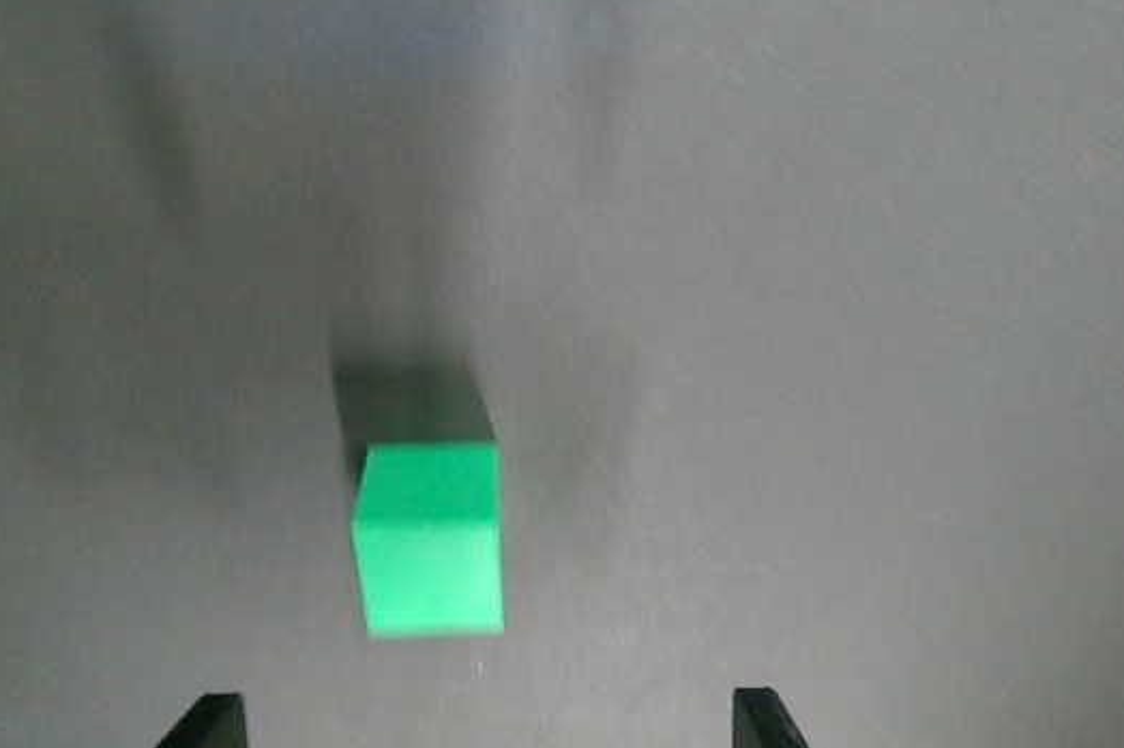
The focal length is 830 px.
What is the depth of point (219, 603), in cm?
24.9
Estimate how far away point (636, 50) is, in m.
0.174
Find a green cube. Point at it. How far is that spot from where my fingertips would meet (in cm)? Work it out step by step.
Where the fingertips would meet: pixel (492, 745), depth ≈ 16.4 cm
Green cube: pixel (425, 519), depth ≈ 19.8 cm
Forward = object depth - fingertip depth = 19.8 - 16.4 = 3.4 cm
Right of the fingertips ≈ -1.8 cm
Down from the fingertips ≈ -4.1 cm
Straight-line distance = sqrt(forward^2 + right^2 + down^2) = sqrt(3.4^2 + (-1.8)^2 + (-4.1)^2) = 5.6 cm
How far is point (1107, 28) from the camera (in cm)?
17.6
